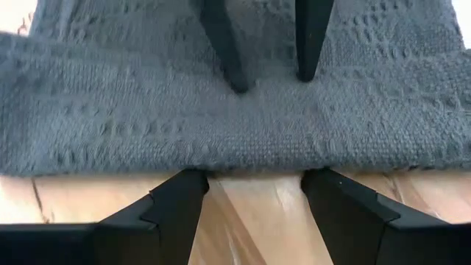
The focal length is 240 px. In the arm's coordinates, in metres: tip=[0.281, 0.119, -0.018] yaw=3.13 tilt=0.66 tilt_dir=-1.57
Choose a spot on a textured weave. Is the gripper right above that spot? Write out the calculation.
Textured weave: pixel (120, 103)
Spot straight below the gripper: (258, 173)
Error right in the picture: about -0.068 m
Error up in the picture: about 0.035 m
Picture right, in the arm's axes = (cos(yaw), sin(yaw)) = (cos(3.13), sin(3.13)) = (-1.000, 0.012)
Picture up, in the arm's axes = (-sin(yaw), cos(yaw)) = (-0.012, -1.000)
Move = error right * picture right + error up * picture up = -0.068 * (-1.000, 0.012) + 0.035 * (-0.012, -1.000) = (0.068, -0.036) m
Goal = tip + move = (0.281, 0.119) + (0.068, -0.036) = (0.349, 0.083) m
Length of the move = sqrt(0.068^2 + (-0.036)^2) = 0.077 m
Lined up (within 0.02 m)? 0.077 >= 0.02, so no
